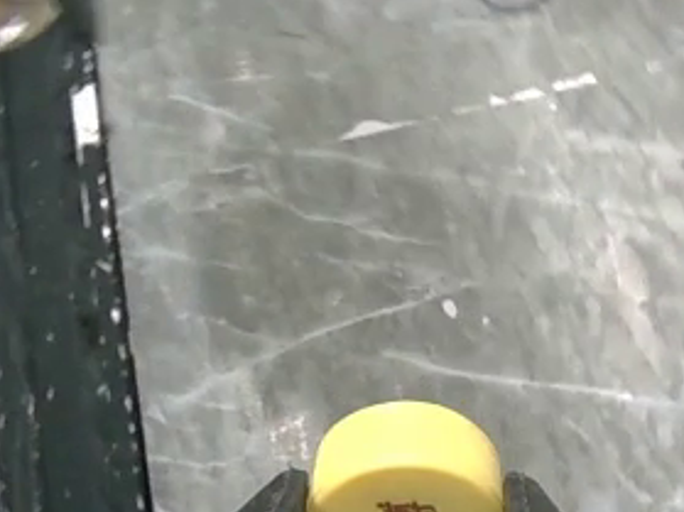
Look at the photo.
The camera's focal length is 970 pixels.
1. Range to point column 153, row 50 (m)? A rough figure will do.
0.46 meters
2. Range to point column 570, row 505 (m)? A rough figure will do.
0.35 meters
3. Range to point column 106, row 307 (m)? A rough figure will do.
0.42 meters
4. Range to point column 386, row 356 (m)? A rough figure will do.
0.39 meters
5. Range to point column 190, row 388 (m)? A rough figure will do.
0.40 meters
6. Range to point column 160, row 351 (m)? A rough figure will do.
0.41 meters
7. What's the distance from my viewpoint to point column 167, row 128 (m)? A rough figure will do.
0.44 meters
